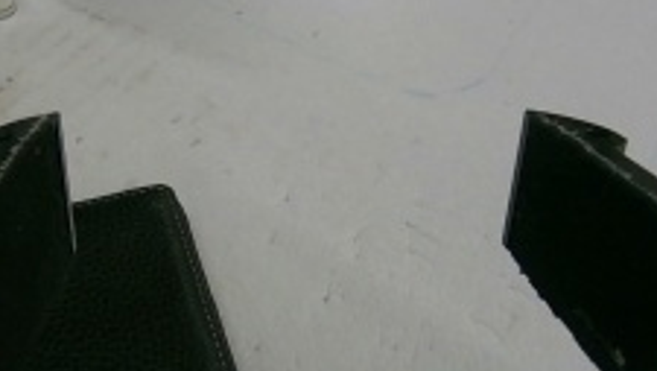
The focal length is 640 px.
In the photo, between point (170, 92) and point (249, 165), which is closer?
point (249, 165)

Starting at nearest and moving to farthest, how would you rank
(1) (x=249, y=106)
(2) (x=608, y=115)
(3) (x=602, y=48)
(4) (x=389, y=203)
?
(4) (x=389, y=203)
(1) (x=249, y=106)
(2) (x=608, y=115)
(3) (x=602, y=48)

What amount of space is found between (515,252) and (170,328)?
0.09 meters

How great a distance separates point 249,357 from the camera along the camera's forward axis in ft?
0.60

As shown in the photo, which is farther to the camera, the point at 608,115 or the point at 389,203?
the point at 608,115

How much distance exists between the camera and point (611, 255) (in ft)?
0.30

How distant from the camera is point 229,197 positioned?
22.2cm

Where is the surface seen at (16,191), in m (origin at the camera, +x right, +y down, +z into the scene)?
(-0.044, 0.001, 0.084)

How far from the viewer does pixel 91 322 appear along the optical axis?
167 mm

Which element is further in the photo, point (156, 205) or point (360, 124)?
point (360, 124)

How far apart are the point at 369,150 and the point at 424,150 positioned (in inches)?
0.85

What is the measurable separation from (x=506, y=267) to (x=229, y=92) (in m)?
0.12

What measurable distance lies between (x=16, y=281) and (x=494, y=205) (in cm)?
18.4

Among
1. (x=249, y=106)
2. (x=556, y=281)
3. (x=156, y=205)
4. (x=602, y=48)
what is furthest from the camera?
(x=602, y=48)

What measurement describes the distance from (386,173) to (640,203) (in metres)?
0.15

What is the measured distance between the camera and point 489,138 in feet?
0.85

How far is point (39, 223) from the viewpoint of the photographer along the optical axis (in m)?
0.09

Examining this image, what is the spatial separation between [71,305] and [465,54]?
0.673ft

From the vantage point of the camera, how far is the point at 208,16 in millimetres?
292

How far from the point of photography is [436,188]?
238mm

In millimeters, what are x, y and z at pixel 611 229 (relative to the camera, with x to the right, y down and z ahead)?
(38, 6, 93)

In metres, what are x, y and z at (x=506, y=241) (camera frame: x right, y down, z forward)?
(0.033, 0.011, 0.127)

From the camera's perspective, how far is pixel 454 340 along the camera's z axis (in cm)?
19.8
